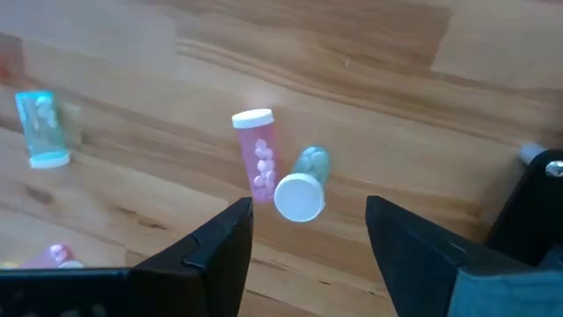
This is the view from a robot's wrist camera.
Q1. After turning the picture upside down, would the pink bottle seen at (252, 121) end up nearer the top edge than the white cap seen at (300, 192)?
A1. no

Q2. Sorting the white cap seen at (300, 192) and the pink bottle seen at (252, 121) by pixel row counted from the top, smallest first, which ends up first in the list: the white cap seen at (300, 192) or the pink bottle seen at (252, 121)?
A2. the pink bottle

